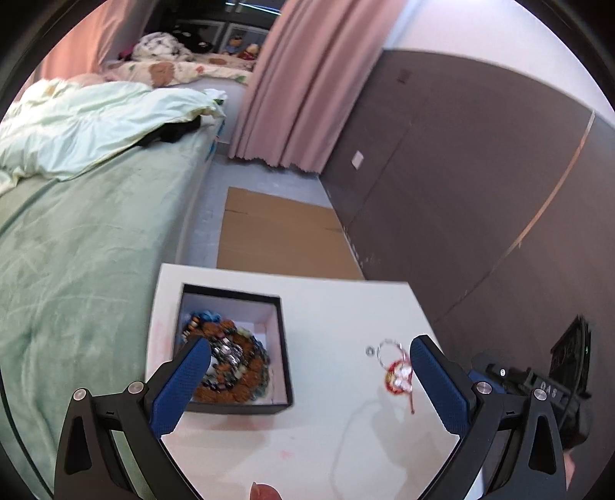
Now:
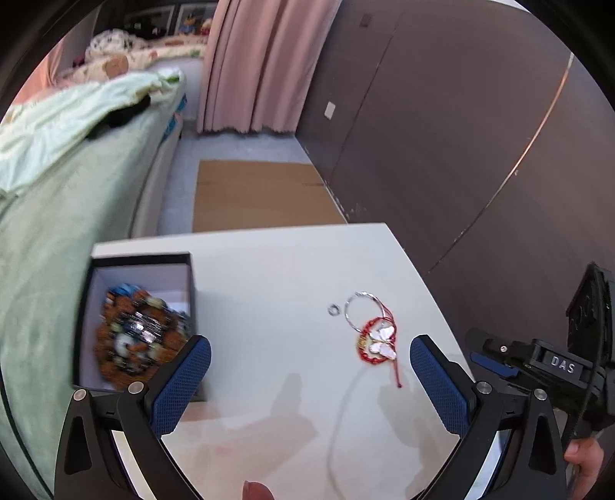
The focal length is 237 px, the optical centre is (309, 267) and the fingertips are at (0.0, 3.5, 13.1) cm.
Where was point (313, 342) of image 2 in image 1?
[354, 374]
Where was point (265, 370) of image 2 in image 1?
[320, 393]
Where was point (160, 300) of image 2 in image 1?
[247, 330]
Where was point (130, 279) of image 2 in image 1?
[215, 307]
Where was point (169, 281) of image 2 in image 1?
[250, 315]
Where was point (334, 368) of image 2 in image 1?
[369, 395]
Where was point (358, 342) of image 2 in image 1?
[386, 377]
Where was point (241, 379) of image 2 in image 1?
[303, 399]
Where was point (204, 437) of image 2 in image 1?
[273, 443]
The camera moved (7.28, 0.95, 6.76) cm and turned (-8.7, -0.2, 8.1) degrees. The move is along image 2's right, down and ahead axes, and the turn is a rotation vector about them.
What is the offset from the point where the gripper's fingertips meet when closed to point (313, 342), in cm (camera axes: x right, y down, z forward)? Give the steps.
Match in image 1: (354, 374)
Lens distortion: too large to triangulate
Depth by eye ~ 23.1 cm
Right of the camera ~ 0.4 cm
Down from the camera ~ 7.5 cm
Offset = (right, down, depth) - fingertips = (0.4, 7.5, 23.1) - (0.0, 3.5, 13.1) = (0.4, 4.0, 10.0) cm
Would closing now pinch that exact spot? no
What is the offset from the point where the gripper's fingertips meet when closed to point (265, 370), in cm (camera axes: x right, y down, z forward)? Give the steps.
Match in image 1: (320, 393)
Lens distortion: too large to triangulate
Depth by eye ~ 20.0 cm
Right of the camera ~ -4.0 cm
Down from the camera ~ 9.4 cm
Offset = (right, down, depth) - fingertips = (-4.0, 9.4, 20.0) - (0.0, 3.5, 13.1) = (-4.0, 5.9, 6.9) cm
Would closing now pinch that exact spot? no
